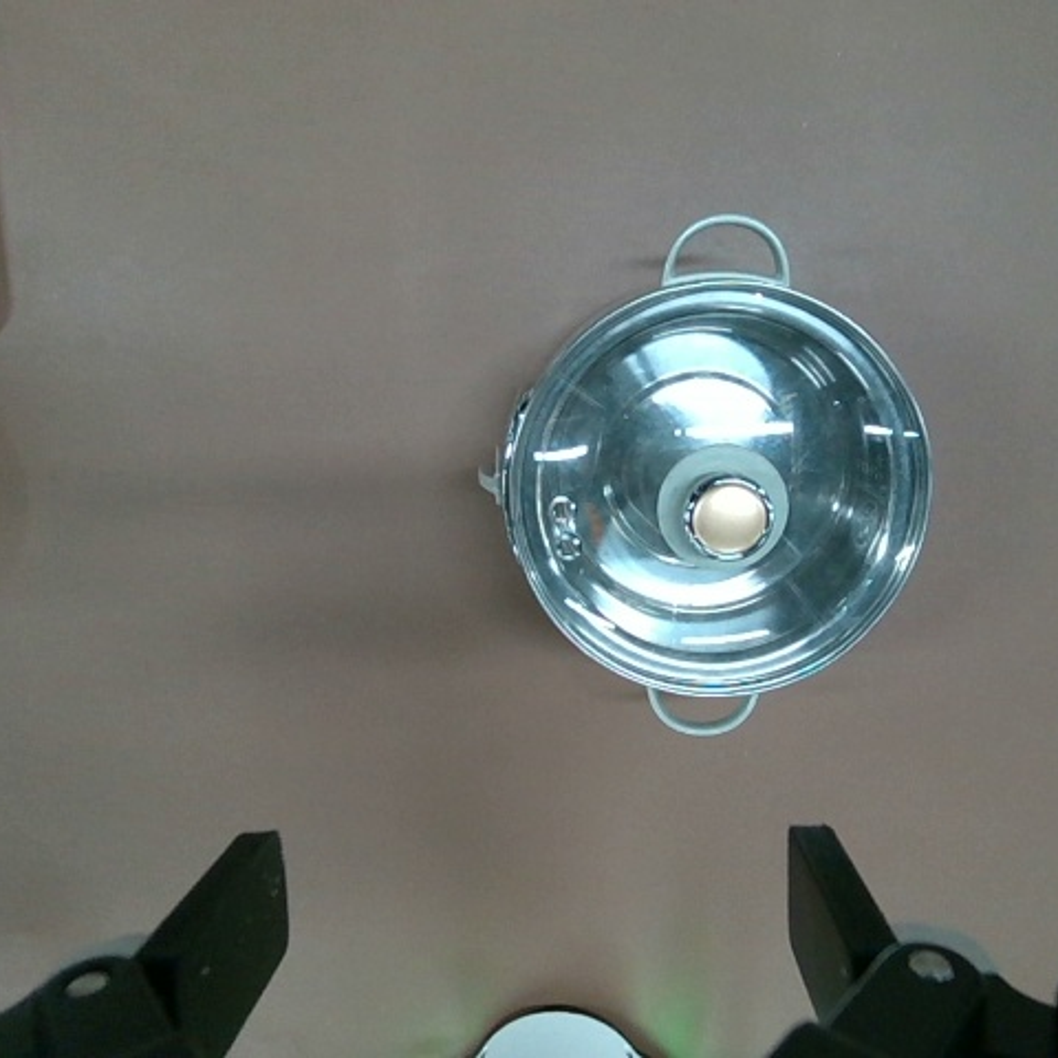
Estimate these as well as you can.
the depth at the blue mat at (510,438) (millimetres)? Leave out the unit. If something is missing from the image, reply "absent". absent
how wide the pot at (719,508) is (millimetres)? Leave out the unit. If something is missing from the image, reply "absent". 242
